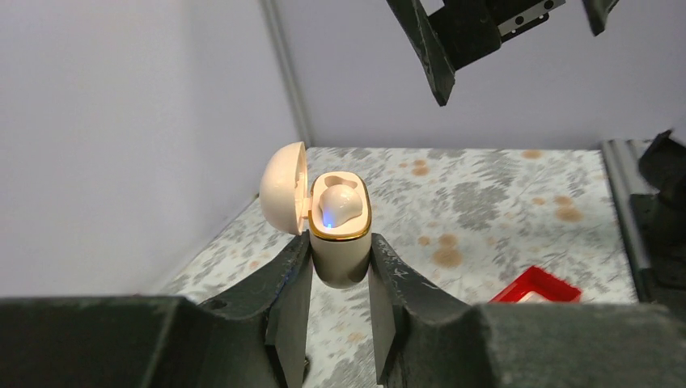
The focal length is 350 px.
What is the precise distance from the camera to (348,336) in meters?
0.466

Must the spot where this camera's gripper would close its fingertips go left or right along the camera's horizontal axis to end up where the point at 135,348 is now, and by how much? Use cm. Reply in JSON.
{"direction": "left", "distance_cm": 1.7}

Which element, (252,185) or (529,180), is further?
(252,185)

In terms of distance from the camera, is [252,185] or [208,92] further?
[252,185]

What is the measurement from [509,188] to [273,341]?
2.235 feet

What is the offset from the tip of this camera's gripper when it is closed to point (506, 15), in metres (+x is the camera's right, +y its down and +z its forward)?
(0.126, -0.158, 0.114)

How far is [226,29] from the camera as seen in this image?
0.745 m

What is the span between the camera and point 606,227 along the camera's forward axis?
1.744ft

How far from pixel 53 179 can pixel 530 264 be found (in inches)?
27.15

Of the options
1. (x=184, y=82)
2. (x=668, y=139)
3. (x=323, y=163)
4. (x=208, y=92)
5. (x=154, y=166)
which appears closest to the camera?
(x=668, y=139)

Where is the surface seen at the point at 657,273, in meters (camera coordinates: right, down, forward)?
(0.399, 0.097, 0.439)

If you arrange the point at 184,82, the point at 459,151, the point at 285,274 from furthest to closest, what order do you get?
1. the point at 459,151
2. the point at 184,82
3. the point at 285,274

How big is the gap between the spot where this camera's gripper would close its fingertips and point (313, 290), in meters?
0.424

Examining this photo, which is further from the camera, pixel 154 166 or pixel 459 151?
pixel 459 151

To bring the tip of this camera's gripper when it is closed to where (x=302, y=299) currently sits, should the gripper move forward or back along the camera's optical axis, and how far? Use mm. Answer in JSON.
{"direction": "back", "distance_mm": 36}

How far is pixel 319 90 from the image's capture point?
93.6 cm

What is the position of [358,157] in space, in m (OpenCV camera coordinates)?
(0.037, -0.105, 0.905)

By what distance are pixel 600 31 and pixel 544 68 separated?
617 millimetres

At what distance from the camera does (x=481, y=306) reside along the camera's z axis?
0.035 m

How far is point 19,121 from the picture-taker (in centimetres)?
44.5

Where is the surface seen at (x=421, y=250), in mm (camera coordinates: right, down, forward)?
(127, 88, 574)

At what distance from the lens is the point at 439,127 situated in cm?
86.1

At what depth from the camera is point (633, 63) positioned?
64.4cm

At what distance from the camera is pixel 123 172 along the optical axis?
56.9cm

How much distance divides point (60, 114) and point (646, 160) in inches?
31.44

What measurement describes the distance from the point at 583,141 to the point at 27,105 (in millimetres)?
982

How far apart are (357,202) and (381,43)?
777mm
